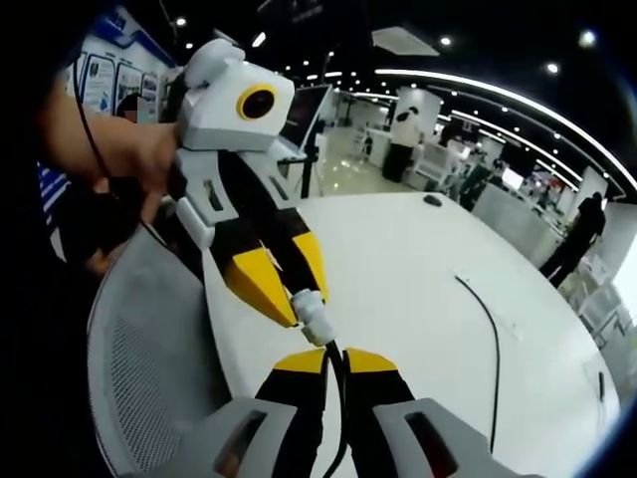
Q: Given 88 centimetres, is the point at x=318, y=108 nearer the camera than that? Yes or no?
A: yes
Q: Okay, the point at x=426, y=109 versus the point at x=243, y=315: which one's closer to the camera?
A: It looks like the point at x=243, y=315 is nearer.
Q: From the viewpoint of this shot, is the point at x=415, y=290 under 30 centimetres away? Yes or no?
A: no
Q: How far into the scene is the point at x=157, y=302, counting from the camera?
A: Depth: 21.5 centimetres.
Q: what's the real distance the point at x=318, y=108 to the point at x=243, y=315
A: My estimate is 56.0 centimetres.
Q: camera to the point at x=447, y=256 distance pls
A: Its depth is about 56.8 centimetres.
